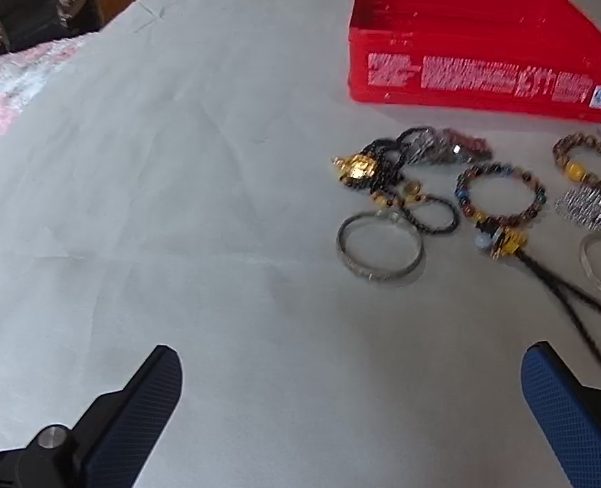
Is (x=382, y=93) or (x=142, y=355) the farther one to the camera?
(x=382, y=93)

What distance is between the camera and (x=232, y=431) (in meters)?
0.181

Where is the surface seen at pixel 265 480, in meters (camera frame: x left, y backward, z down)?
(0.018, -0.166, 0.105)

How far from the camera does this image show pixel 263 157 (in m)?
0.301

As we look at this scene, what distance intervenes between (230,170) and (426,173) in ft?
0.456

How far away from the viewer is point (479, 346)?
19.3 cm

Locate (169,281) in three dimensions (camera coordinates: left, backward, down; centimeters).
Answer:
(7.7, -23.8, 2.2)

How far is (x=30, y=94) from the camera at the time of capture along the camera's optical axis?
1.167 metres

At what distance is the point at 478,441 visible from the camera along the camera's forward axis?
163 mm

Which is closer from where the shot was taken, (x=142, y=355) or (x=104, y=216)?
(x=142, y=355)

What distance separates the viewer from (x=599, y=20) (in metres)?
0.485

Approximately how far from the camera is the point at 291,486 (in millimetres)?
163

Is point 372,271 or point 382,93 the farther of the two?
point 382,93

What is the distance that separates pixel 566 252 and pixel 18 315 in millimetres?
357

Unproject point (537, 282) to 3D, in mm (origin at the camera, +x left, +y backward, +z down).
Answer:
(-135, -212, 24)

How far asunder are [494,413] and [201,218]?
207mm

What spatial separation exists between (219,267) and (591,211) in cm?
24.9

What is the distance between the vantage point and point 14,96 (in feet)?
3.907

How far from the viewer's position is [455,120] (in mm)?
315

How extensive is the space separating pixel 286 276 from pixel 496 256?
122mm

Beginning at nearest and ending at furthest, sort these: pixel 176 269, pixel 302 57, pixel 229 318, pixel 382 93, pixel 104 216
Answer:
pixel 229 318 < pixel 176 269 < pixel 104 216 < pixel 382 93 < pixel 302 57

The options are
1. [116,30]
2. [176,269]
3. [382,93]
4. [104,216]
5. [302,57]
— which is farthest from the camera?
[116,30]

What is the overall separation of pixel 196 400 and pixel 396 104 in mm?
274
